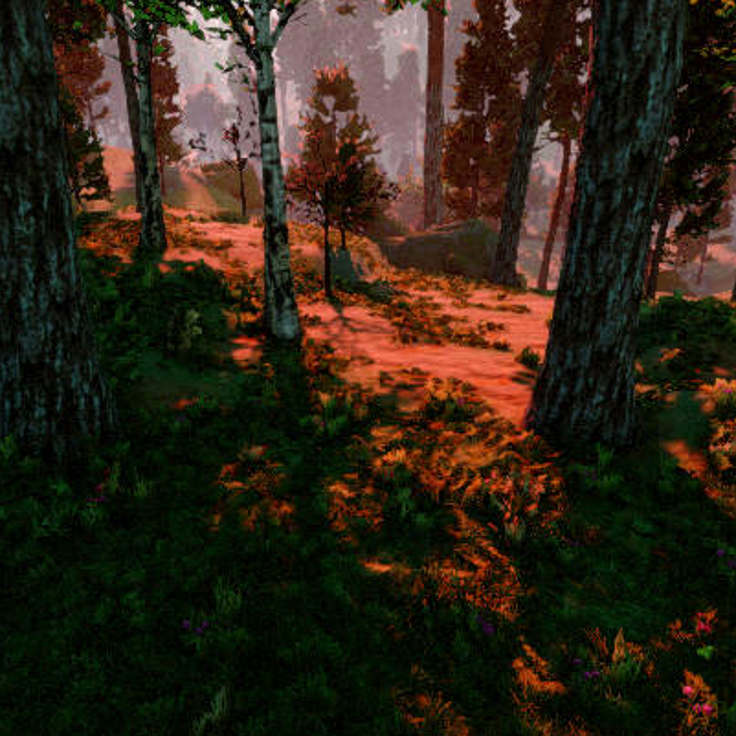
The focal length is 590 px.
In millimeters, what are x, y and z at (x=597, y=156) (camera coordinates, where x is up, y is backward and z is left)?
(2220, -6165, -2411)

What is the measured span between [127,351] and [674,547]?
7943 mm

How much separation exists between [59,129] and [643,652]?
6.97 metres

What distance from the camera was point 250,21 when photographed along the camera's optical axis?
951 centimetres

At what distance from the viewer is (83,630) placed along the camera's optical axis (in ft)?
14.5

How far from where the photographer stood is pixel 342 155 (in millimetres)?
19236

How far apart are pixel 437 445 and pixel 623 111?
13.7ft

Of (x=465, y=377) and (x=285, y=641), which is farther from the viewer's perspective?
(x=465, y=377)

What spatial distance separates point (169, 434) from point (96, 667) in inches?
138

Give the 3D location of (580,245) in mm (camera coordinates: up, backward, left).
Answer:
(1370, -6531, -2367)

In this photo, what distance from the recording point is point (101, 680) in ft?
13.3

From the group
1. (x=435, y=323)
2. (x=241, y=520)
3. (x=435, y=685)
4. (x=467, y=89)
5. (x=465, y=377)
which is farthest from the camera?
(x=467, y=89)

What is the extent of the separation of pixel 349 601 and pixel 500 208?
1818 inches

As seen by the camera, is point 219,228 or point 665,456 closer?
point 665,456

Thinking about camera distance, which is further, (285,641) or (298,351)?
(298,351)

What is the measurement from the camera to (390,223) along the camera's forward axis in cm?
4236

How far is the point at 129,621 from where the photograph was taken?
4.52m

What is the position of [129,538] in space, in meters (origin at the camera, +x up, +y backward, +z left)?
(-1.59, -5.47, 2.22)

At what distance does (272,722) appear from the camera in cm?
379

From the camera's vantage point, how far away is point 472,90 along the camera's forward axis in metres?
45.3

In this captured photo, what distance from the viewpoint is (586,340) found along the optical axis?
676 cm

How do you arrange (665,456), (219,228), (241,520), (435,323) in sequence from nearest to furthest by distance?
(241,520) → (665,456) → (435,323) → (219,228)

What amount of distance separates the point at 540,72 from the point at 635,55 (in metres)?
15.4
